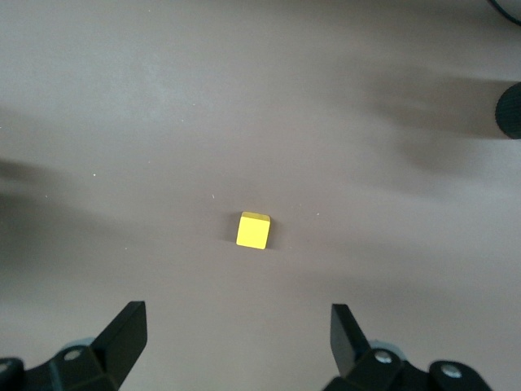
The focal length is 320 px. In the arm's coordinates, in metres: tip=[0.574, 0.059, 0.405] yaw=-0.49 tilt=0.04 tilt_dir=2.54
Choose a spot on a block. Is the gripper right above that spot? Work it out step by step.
Block: pixel (252, 231)
Spot straight below the gripper: (264, 204)
Gap right in the picture ≈ -0.019 m
Gap up in the picture ≈ -0.039 m
Picture right, in the arm's axes = (cos(yaw), sin(yaw)) = (cos(-0.49), sin(-0.49)) = (0.882, -0.471)
Picture up, in the arm's axes = (-sin(yaw), cos(yaw)) = (0.471, 0.882)
Move = gap right × picture right + gap up × picture up = -0.019 × (0.882, -0.471) + (-0.039) × (0.471, 0.882) = (-0.035, -0.025) m
Goal = tip + move = (0.574, 0.059) + (-0.035, -0.025) = (0.539, 0.034) m
Length of the move = √((-0.035)² + (-0.025)²) = 0.043 m
Lined up (within 0.02 m)? 0.043 ≥ 0.02, so no
